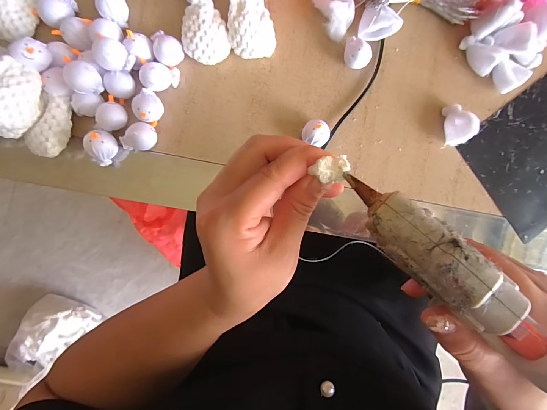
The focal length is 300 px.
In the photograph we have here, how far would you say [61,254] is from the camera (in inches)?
39.30

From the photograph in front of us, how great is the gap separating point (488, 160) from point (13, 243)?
1.263 metres

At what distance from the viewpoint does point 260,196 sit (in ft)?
0.513

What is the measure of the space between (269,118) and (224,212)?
0.536ft

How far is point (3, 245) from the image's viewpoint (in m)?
1.009

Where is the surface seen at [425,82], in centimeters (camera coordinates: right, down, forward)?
(15.7, -12.7, 28.8)

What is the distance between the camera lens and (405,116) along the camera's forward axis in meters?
0.291

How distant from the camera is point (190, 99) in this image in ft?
0.952

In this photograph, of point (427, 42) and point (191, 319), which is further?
point (427, 42)

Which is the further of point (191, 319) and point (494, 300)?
point (191, 319)

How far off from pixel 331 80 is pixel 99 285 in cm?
100.6

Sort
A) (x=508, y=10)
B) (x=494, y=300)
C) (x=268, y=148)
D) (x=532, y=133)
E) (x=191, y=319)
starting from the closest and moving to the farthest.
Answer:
1. (x=494, y=300)
2. (x=268, y=148)
3. (x=191, y=319)
4. (x=508, y=10)
5. (x=532, y=133)

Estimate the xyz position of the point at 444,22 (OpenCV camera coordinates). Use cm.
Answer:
(17.5, -18.7, 28.1)

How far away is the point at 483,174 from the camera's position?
0.291m

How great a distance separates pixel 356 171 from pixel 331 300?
16.2 cm

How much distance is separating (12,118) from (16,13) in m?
0.107

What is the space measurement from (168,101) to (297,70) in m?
0.128

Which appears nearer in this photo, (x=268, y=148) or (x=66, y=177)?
(x=268, y=148)

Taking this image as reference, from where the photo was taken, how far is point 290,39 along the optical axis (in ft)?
0.939

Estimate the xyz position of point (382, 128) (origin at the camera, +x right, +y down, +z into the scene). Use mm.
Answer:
(111, -78, 291)

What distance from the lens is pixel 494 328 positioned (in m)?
0.124

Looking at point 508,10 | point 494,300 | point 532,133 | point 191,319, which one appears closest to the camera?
point 494,300

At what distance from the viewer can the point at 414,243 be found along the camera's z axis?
0.435 feet
